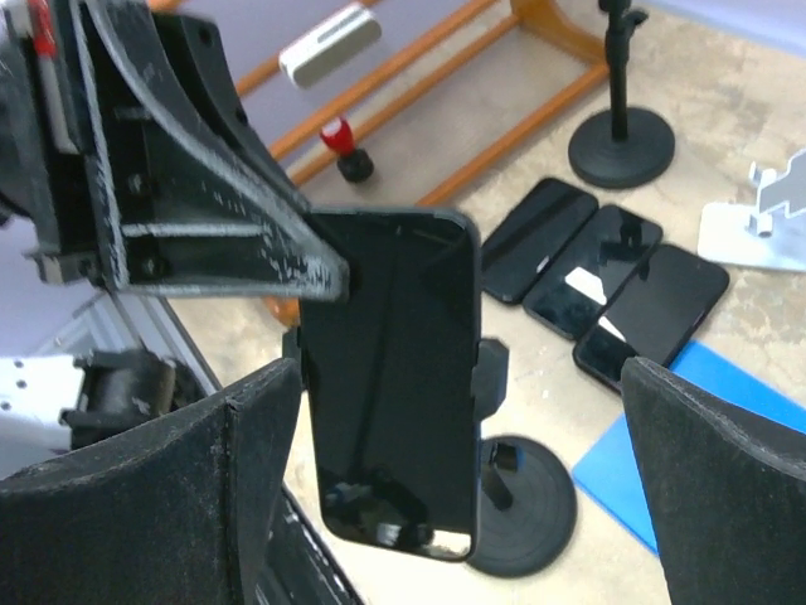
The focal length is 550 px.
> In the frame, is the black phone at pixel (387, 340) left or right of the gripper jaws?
left
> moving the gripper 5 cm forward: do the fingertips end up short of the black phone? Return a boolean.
False
